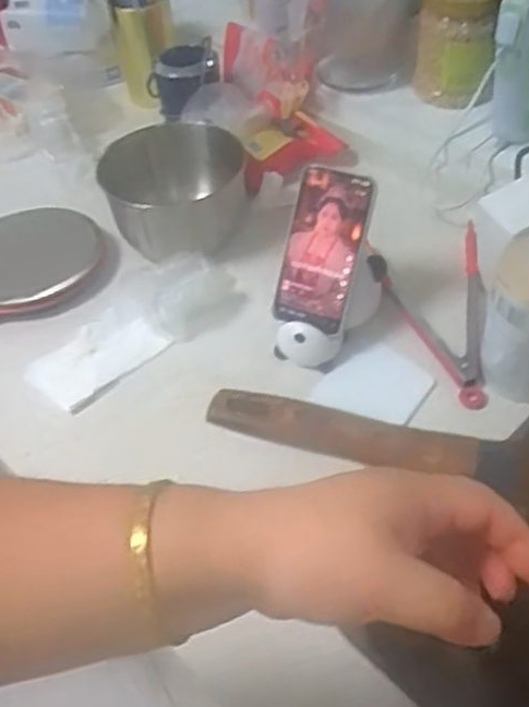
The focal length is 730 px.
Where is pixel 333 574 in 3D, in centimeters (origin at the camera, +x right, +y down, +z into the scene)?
(2.7, 8.7, 29.2)

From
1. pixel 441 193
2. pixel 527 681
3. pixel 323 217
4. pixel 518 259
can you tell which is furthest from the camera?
pixel 441 193

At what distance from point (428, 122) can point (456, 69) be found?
7.2 centimetres

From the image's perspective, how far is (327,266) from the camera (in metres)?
0.714

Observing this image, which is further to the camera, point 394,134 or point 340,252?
point 394,134

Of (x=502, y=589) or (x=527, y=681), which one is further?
(x=527, y=681)

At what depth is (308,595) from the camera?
296 millimetres

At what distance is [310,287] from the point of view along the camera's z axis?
72.3cm

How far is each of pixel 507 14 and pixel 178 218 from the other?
408 millimetres

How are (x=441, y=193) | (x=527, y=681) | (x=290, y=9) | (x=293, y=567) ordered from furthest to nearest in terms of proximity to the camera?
1. (x=290, y=9)
2. (x=441, y=193)
3. (x=527, y=681)
4. (x=293, y=567)

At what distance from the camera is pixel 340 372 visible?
0.730 metres

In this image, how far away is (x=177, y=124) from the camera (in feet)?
2.958

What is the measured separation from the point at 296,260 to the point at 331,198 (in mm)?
70

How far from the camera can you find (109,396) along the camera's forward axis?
747mm

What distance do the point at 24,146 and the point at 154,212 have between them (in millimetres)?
379

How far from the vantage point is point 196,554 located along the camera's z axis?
1.014 feet

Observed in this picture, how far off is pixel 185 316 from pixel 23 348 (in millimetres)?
188

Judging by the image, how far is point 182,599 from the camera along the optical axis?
0.311m

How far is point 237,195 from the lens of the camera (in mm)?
822

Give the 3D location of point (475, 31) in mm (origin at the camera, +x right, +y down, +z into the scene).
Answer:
(254, -389, 861)

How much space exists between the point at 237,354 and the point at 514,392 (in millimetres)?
275

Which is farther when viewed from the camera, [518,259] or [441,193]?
[441,193]

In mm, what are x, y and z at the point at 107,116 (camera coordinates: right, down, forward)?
(-229, -347, 1067)
